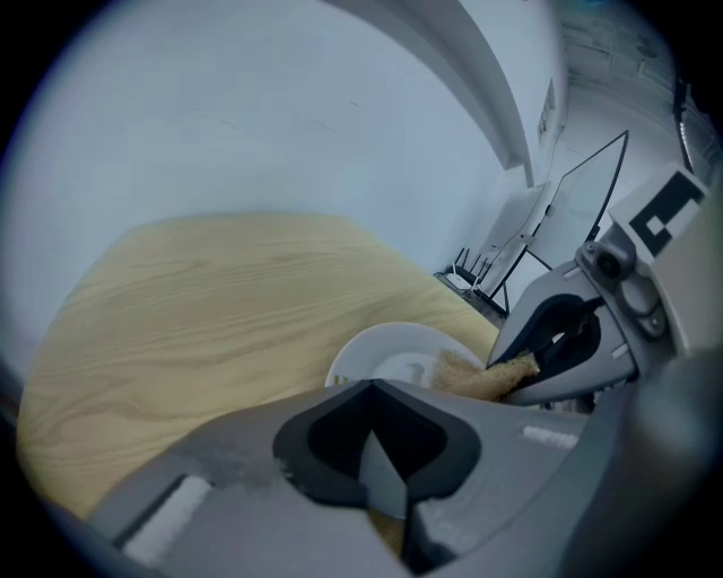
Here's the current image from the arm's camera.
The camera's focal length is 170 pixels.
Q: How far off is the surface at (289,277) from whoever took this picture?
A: Approximately 19.5 centimeters.
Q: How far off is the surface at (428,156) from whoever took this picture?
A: Approximately 53.4 centimeters.
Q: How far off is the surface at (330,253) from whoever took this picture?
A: Approximately 26.9 centimeters.
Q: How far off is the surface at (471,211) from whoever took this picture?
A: Approximately 96.0 centimeters.
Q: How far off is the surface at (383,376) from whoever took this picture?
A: Approximately 13.5 centimeters.
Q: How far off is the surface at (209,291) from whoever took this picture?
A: Approximately 14.0 centimeters.
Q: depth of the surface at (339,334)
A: I'd say 15.0 centimeters.
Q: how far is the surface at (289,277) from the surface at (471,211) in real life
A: Just about 121.3 centimeters.
